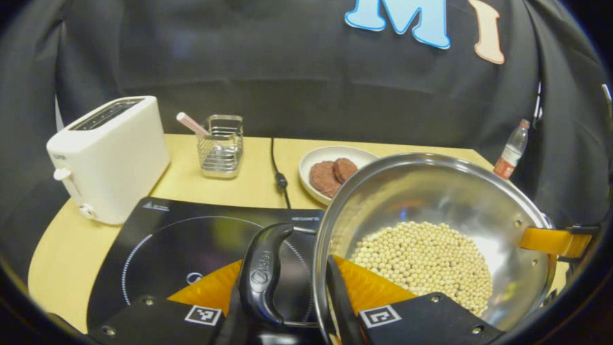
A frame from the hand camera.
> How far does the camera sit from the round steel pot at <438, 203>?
23.9 centimetres, roughly.
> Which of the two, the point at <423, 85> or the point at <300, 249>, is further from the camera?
The point at <423, 85> is further away.
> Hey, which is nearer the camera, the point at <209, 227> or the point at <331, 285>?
It looks like the point at <331, 285> is nearer.
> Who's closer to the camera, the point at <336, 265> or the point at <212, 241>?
It's the point at <336, 265>.
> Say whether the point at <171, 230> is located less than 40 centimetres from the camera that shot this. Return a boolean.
true
